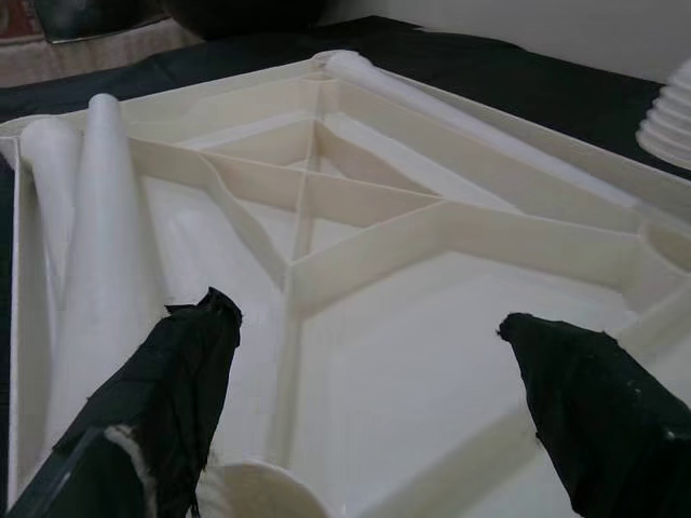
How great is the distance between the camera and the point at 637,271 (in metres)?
0.213

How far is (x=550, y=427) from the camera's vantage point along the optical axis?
8.3cm

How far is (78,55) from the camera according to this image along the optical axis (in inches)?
34.80

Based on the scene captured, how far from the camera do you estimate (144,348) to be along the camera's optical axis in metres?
0.073

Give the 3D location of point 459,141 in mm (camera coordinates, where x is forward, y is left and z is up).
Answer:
(326, -81, 87)

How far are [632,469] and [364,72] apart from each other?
0.415m

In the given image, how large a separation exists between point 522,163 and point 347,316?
0.164m

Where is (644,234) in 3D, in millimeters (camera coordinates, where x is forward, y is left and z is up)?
(234, -157, 13)

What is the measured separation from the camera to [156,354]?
7.1 centimetres

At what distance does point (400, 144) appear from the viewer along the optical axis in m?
0.371

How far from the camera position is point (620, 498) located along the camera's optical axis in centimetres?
6.6

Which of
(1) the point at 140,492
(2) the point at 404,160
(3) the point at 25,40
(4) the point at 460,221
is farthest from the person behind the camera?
(3) the point at 25,40

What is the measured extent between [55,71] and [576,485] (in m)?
1.104

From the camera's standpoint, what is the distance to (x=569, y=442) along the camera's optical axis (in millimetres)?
78

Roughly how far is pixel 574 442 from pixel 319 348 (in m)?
0.134

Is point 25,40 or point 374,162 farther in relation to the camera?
point 25,40

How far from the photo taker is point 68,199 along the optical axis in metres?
0.279

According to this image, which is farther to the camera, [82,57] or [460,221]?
[82,57]

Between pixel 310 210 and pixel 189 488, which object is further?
pixel 310 210

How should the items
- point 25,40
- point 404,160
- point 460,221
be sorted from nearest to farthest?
point 460,221 → point 404,160 → point 25,40

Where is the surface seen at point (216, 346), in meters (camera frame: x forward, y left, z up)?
(0.088, 0.027, -0.018)

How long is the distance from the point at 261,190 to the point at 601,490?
264 millimetres
